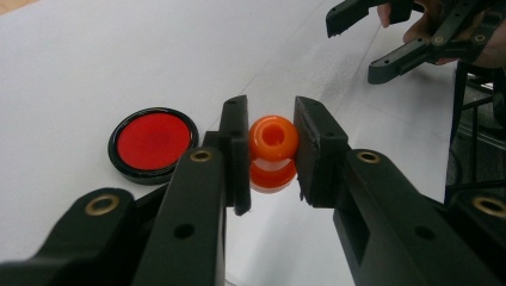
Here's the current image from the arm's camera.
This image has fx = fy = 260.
Prompt: The red disc width, in centimeters? A rough figure will do.
Response: 5 cm.

Prompt: For this image, determine the depth of the red disc. I need it in centimeters. A rough figure will do.
Response: 21 cm.

Prompt: From the red disc at 155,137, how far is the orange plastic knob at 272,132, in centimeters? A rough figure will do.
Response: 13 cm.

